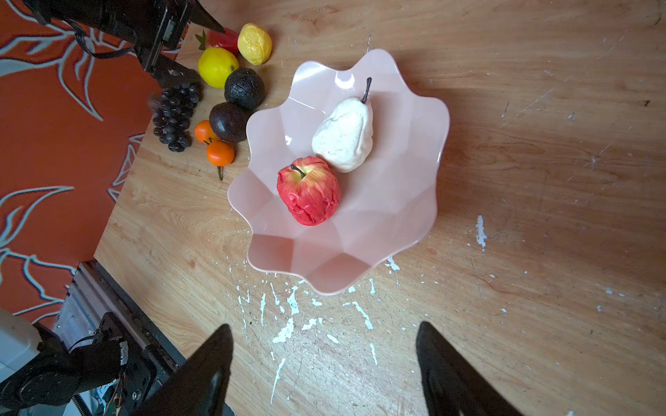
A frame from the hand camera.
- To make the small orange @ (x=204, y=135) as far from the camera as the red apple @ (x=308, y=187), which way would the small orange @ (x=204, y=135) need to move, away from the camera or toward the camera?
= toward the camera
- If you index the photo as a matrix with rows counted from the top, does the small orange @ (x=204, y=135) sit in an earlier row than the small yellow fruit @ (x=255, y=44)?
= no
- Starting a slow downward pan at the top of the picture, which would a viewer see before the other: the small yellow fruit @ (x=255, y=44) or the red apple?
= the small yellow fruit
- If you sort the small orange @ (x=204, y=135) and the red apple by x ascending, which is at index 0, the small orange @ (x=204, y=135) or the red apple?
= the small orange
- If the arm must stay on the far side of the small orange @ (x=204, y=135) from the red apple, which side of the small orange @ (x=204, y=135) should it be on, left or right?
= left
